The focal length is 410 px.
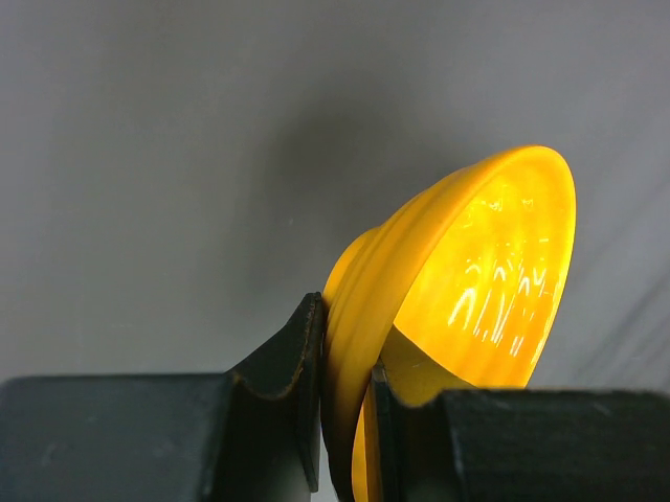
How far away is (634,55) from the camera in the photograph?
200 mm

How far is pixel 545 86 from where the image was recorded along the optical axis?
19.5cm

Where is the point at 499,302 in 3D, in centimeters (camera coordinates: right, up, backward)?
(6.7, -2.2, -17.2)

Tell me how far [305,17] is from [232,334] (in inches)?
5.66

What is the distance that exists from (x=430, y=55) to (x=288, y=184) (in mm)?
88

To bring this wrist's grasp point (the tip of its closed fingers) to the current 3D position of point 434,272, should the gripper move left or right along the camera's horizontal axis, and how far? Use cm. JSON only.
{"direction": "right", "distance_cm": 3.6}

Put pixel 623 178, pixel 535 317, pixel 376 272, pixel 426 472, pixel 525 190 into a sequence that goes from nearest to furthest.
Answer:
pixel 426 472 < pixel 376 272 < pixel 525 190 < pixel 535 317 < pixel 623 178

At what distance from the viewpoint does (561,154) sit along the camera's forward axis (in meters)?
0.20

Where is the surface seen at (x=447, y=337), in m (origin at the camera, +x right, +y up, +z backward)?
(0.044, -0.035, -0.168)

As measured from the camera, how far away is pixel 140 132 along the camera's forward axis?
172mm

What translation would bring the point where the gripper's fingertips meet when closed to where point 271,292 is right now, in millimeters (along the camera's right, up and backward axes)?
(-32, 1, -34)

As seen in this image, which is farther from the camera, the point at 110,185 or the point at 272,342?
the point at 110,185

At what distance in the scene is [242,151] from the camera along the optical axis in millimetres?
178

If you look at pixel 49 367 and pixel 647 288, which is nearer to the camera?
pixel 49 367

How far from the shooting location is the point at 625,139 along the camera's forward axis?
20.2cm

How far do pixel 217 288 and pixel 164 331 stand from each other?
29 mm

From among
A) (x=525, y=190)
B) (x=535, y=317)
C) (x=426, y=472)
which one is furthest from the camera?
(x=535, y=317)

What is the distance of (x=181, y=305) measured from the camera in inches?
7.04

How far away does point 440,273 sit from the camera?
0.16m

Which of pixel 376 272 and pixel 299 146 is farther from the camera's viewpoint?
pixel 299 146

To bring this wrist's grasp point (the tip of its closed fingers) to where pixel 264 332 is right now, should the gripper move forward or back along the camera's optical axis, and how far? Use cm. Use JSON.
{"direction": "forward", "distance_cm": 3.5}

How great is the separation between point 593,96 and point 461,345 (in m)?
0.14

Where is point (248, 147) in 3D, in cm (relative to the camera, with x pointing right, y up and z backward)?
(-4.0, 4.5, -17.8)

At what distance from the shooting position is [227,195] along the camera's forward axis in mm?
178

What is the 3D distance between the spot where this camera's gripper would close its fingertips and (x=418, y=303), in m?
0.03

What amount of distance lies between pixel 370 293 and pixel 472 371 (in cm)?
10.5

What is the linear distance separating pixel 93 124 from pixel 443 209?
0.506 ft
